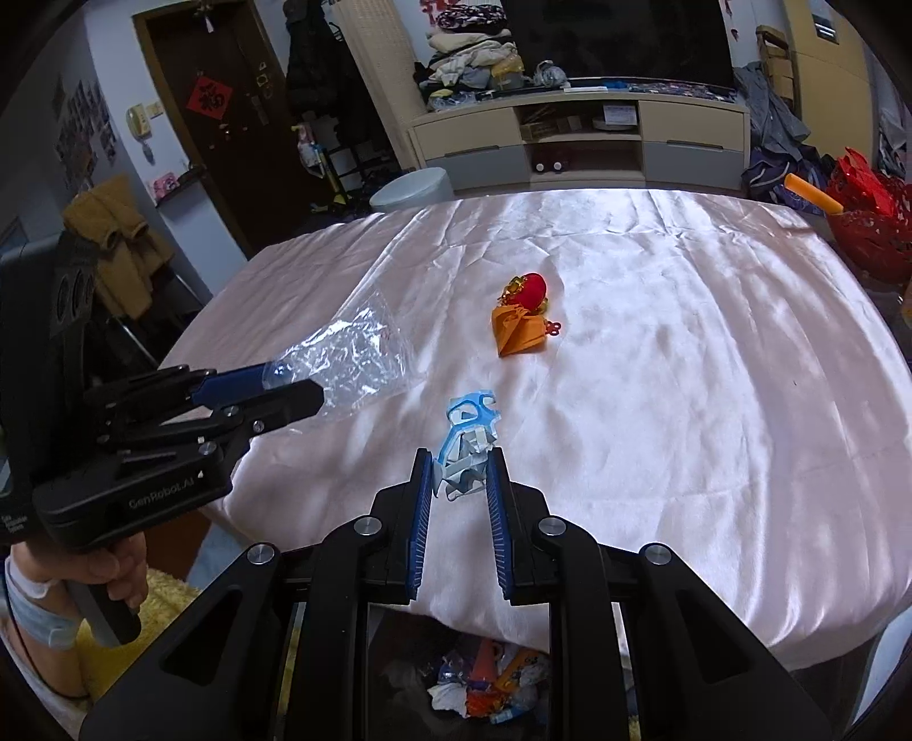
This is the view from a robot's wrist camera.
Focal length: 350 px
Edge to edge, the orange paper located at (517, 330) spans 1.6 in.
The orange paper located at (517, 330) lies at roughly 10.4 in from the camera.
